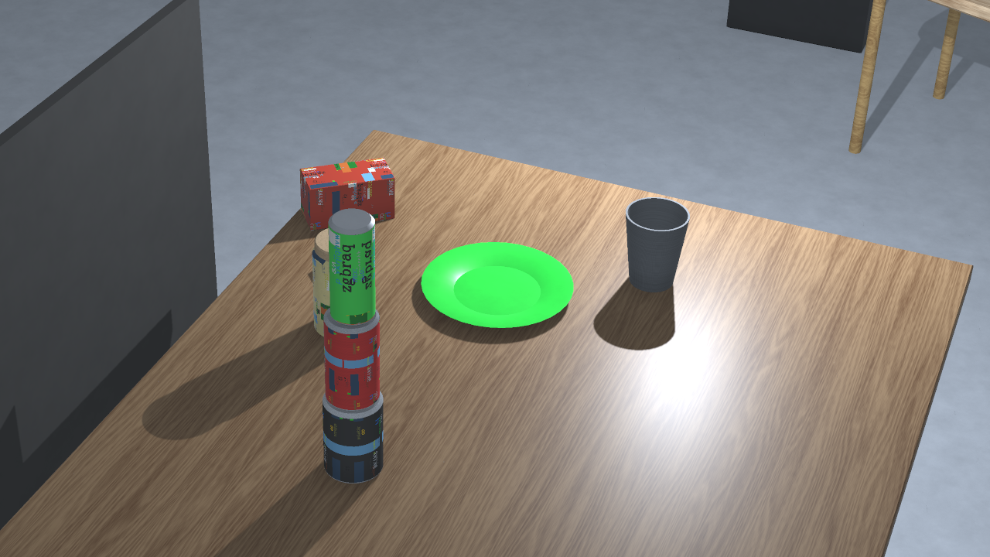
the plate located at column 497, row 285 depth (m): 2.60
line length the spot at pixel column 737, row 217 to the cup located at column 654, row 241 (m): 0.28
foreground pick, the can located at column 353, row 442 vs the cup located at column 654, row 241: can
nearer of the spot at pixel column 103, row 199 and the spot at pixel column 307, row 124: spot at pixel column 103, row 199
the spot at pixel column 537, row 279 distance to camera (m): 2.62
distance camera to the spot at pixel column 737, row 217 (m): 2.78
